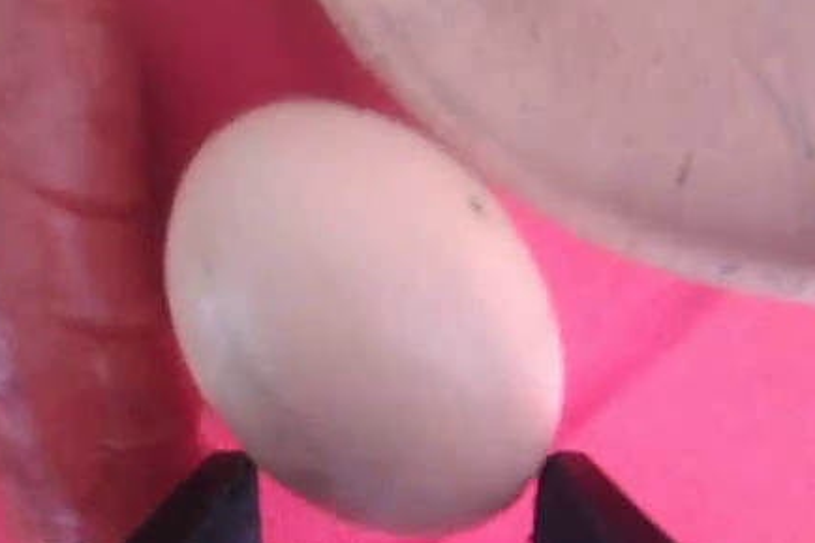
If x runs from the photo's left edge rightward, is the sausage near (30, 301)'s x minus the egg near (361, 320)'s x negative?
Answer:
yes
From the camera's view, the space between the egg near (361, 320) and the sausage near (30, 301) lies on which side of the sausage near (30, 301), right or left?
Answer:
right
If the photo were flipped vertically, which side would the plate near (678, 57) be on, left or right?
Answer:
right
